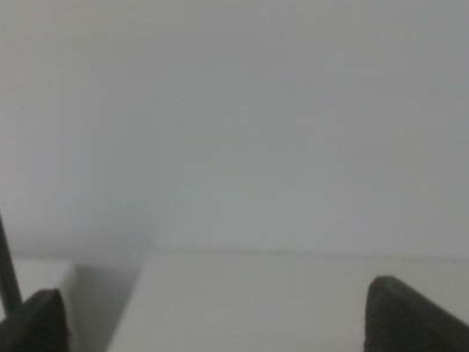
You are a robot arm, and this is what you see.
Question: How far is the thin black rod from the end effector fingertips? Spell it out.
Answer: four hundred thirteen millimetres

